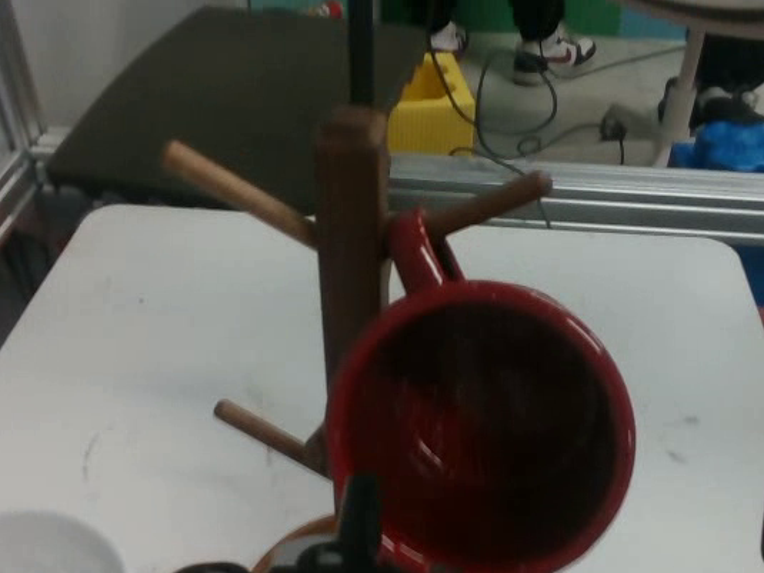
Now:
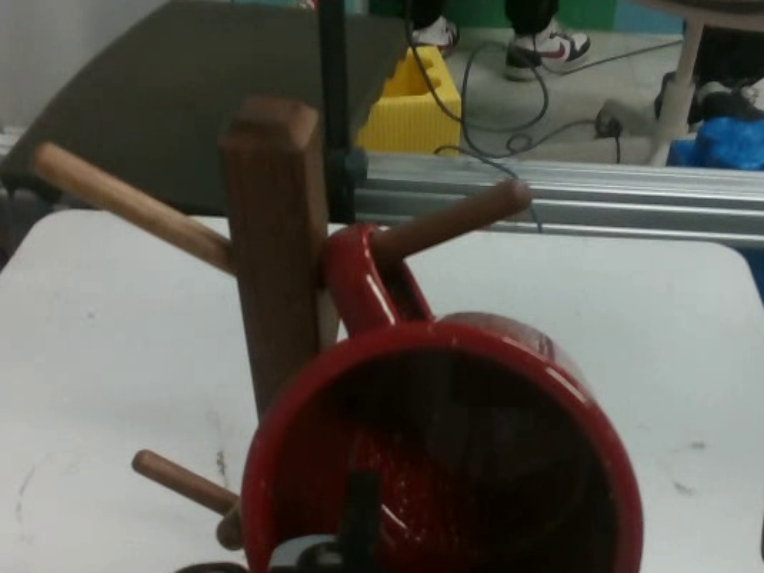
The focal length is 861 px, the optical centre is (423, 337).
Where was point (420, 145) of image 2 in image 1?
[436, 146]
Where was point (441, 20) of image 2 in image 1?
[451, 25]
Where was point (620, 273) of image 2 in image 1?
[623, 265]
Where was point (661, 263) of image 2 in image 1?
[662, 257]
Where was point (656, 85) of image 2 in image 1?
[659, 89]
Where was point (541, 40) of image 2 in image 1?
[548, 46]
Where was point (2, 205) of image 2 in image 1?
[44, 200]
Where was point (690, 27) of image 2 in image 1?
[692, 34]
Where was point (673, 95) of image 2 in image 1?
[675, 99]
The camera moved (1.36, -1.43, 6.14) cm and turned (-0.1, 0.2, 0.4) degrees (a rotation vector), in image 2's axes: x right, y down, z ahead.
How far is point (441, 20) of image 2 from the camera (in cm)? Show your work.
Match in image 1: (451, 25)
Lens distortion: small
Without the rotation = (451, 25) rotated by (0.1, -0.2, -0.4) degrees = (446, 23)
Parallax in x = 446 - 441 = 5 px, too small to triangulate
Depth by eye ≈ 247.0 cm
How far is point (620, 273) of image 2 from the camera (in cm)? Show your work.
Match in image 1: (623, 265)
Lens distortion: small
Without the rotation = (623, 265) rotated by (0.1, -0.2, -0.4) degrees = (619, 262)
Parallax in y = 262 - 273 = -11 px
Pixels from centre = 262 - 337 = -75 px
Depth = (focal length × move down - pixels from centre × move ahead) / parallax = (861 × (-1.43) - (-75) × 6.14) / (-11) = (-1231.23 - (-460.5)) / (-11) = -770.73 / (-11) = 70.1 cm
